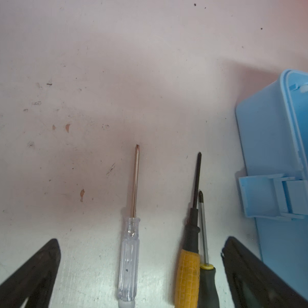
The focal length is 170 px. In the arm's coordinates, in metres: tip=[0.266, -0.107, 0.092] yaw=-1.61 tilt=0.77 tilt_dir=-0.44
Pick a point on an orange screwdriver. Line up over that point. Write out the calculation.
Orange screwdriver: at (187, 275)
Spot straight below the gripper: (108, 226)
Gap right in the picture ≈ 0.077 m
Gap up in the picture ≈ -0.045 m
Picture right, in the arm's axes = (cos(yaw), sin(yaw)) = (cos(-1.61), sin(-1.61)) = (-0.039, -0.999)
Picture up, in the arm's axes = (-sin(yaw), cos(yaw)) = (0.999, -0.039)
Move = gap right × picture right + gap up × picture up = 0.077 × (-0.039, -0.999) + (-0.045) × (0.999, -0.039) = (-0.048, -0.075) m
New position = tip + move = (0.266, -0.107) + (-0.048, -0.075) = (0.218, -0.182) m
Length of the move = √((-0.048)² + (-0.075)²) = 0.089 m
Lined up to begin with (within 0.02 m)? 0.089 ≥ 0.02, so no
